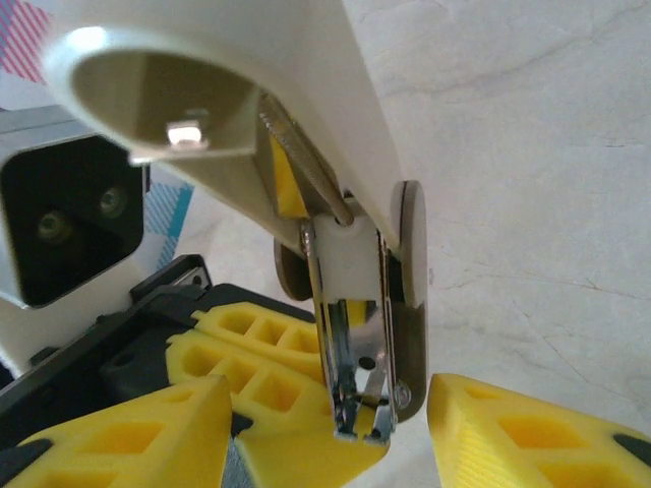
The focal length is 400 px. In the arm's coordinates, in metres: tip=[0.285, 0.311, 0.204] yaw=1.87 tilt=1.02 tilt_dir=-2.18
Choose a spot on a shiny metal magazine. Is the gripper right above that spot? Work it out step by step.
Shiny metal magazine: at (351, 345)
Where the gripper would land: (339, 394)
Gap right in the picture ≈ 0.006 m
Gap up in the picture ≈ 0.011 m
Picture right, in the arm's axes = (cos(yaw), sin(yaw)) = (cos(1.87), sin(1.87)) = (-0.295, 0.956)
Picture up, in the arm's axes = (-sin(yaw), cos(yaw)) = (-0.956, -0.295)
Move = gap right * picture right + gap up * picture up = 0.006 * (-0.295, 0.956) + 0.011 * (-0.956, -0.295) = (-0.012, 0.002) m
Target = tip + move = (0.285, 0.311) + (-0.012, 0.002) = (0.273, 0.313) m
Distance to move = sqrt((-0.012)^2 + 0.002^2) = 0.012 m
Lined up (within 0.02 m)? 0.012 < 0.02, so yes
